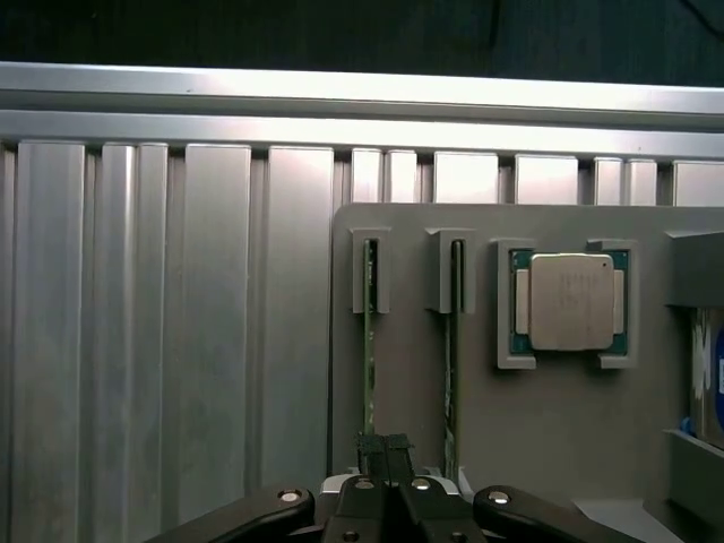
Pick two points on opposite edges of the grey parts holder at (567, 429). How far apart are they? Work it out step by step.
True span ≈ 17.1 cm
Edges: (332, 349), (689, 354)
Span in the image = √((689 − 332)² + (354 − 349)²) = 357 px
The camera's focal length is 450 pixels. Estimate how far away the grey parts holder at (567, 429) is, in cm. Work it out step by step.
Distance from the camera = focal length × true span ÷ span in the image = 450 × 17.1 ÷ 357 = 21.6 cm
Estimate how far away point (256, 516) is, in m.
0.083
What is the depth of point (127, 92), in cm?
21.0
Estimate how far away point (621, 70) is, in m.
1.098
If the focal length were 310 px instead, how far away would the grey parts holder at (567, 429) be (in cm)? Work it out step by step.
Distance from the camera = focal length × true span ÷ span in the image = 310 × 17.1 ÷ 357 = 14.8 cm
